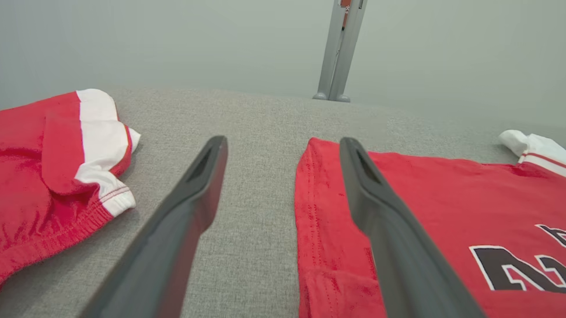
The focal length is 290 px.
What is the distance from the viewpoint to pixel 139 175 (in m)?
0.265

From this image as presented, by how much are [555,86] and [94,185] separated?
1.113 meters

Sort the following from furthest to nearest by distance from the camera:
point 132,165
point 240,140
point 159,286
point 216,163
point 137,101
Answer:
1. point 137,101
2. point 240,140
3. point 132,165
4. point 216,163
5. point 159,286

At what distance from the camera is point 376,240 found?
0.078 m

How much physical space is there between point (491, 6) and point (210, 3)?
66.9 cm

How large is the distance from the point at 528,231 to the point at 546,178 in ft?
0.324

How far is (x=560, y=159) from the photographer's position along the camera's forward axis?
12.39 inches

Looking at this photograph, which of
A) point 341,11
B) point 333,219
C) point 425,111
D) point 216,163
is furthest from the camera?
point 425,111

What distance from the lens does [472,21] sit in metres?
0.673

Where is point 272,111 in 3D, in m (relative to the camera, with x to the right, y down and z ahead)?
(-0.014, -0.067, 0.392)

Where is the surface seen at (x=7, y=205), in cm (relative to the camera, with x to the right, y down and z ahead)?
(-18.6, 3.2, 18.4)

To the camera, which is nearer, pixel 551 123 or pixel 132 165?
pixel 132 165

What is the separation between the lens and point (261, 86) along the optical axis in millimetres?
756

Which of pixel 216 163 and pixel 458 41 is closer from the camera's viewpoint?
pixel 216 163

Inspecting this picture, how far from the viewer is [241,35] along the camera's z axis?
26.40 inches

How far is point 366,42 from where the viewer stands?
0.697m

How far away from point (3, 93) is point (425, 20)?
112.4 cm

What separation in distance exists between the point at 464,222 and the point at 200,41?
65.0 centimetres

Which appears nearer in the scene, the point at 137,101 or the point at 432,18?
the point at 137,101

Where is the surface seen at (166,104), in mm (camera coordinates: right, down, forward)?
(-161, -75, 382)

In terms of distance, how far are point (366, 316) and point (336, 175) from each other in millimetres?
130

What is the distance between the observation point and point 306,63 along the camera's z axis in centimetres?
72.4

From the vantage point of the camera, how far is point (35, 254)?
0.558 feet
